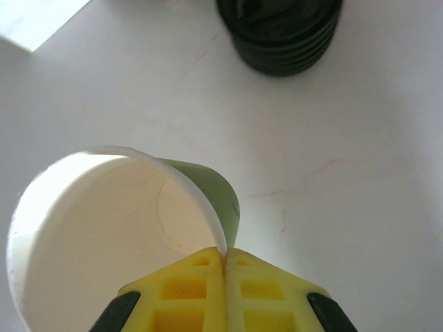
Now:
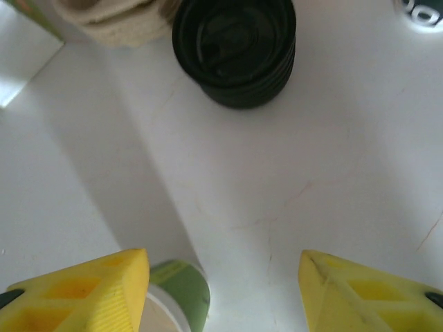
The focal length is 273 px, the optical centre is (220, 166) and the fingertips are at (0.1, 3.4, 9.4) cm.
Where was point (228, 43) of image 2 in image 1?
[271, 1]
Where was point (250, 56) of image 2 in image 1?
[291, 18]
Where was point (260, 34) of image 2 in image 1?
out of view
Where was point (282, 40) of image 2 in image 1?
[327, 6]
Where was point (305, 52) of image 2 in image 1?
[350, 24]
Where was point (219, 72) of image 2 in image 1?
[258, 30]
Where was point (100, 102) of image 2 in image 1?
[128, 55]
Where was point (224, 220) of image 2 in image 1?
[241, 188]
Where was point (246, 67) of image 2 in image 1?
[286, 29]
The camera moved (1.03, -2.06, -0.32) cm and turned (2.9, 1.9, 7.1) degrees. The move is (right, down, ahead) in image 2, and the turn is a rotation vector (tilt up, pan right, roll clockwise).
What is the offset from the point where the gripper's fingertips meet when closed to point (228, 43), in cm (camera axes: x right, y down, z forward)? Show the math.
Match in image 1: (271, 1)
Lens distortion: small
Without the rotation = (271, 1) rotated by (-2.9, -1.9, -7.1) degrees = (241, 16)
Parallax in y = 16 − 43 = -27 px
Pixels from centre = 16 − 166 = -150 px
Depth = (focal length × move down − pixels from centre × move ahead) / parallax = (273 × (-2.06) − (-150) × (-0.32)) / (-27) = (-562.38 − 48) / (-27) = -610.38 / (-27) = 22.6 cm
Right of the camera = (x − centre x) × depth / focal length = (228 − 220) × 22.6 / 273 = 0.7 cm
Down from the camera = (y − centre y) × depth / focal length = (43 − 166) × 22.6 / 273 = -10.2 cm
Offset = (right, down, depth) − fingertips = (0.7, -10.2, 22.6) − (0.1, 3.4, 9.4) = (0.6, -13.6, 13.2) cm
Between the fingers? no
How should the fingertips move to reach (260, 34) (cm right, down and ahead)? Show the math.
Match in image 1: out of view, so can't triangulate
Depth by eye ≈ 21.5 cm
Right of the camera = (x − centre x) × depth / focal length = (260 − 220) × 21.5 / 273 = 3.2 cm
Down from the camera = (y − centre y) × depth / focal length = (34 − 166) × 21.5 / 273 = -10.4 cm
Offset = (right, down, depth) − fingertips = (3.2, -10.4, 21.5) − (0.1, 3.4, 9.4) = (3.1, -13.8, 12.1) cm
Between the fingers? no
